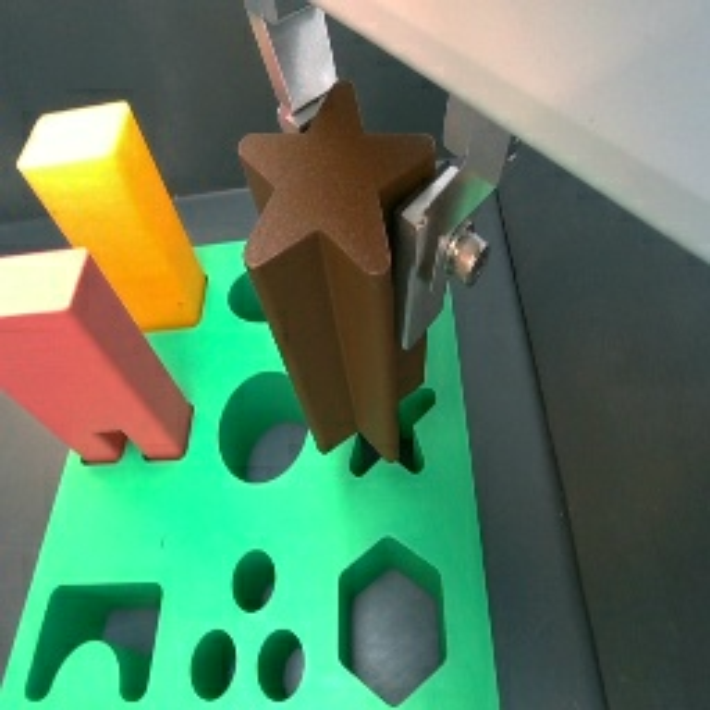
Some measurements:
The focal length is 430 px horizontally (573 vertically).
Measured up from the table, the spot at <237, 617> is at 4.9cm.
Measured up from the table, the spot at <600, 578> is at 1.6cm.
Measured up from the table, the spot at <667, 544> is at 4.1cm.
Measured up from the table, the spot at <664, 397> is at 5.5cm.
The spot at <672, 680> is 3.1cm above the table.
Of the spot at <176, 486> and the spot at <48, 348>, the spot at <48, 348> is higher.
